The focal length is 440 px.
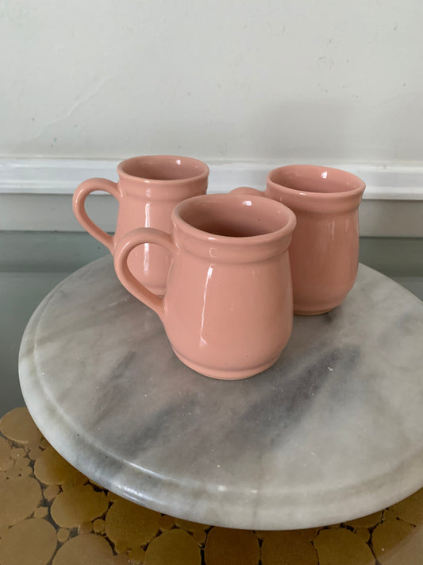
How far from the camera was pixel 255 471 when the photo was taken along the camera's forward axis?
0.27 m

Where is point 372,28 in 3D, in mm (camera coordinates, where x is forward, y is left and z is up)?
(559, -206, 325)

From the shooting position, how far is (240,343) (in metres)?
0.30

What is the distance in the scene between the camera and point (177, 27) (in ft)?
1.80

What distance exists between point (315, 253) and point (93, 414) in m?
0.22

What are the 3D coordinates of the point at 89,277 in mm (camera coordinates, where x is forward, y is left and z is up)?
(481, 135, 5)

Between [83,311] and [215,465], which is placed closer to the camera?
[215,465]

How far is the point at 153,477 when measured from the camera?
0.27 metres

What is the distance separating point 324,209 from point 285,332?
11 cm

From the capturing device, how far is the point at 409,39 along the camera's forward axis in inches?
22.5

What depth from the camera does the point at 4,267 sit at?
0.66 meters

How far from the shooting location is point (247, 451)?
283 millimetres

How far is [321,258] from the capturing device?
380 mm

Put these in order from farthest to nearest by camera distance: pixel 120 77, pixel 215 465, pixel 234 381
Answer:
pixel 120 77, pixel 234 381, pixel 215 465

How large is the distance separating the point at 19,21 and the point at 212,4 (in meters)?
0.24

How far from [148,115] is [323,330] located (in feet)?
1.29

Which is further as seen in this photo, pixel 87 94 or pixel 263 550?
pixel 87 94

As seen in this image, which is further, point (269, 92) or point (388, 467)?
point (269, 92)

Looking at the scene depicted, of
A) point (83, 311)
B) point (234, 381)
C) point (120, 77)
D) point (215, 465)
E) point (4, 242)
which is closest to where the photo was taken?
point (215, 465)

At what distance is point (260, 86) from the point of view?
590 mm

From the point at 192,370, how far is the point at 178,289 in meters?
0.07

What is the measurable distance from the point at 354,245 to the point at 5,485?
0.35m

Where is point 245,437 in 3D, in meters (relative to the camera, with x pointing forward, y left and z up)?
(0.29, -0.02, -0.10)
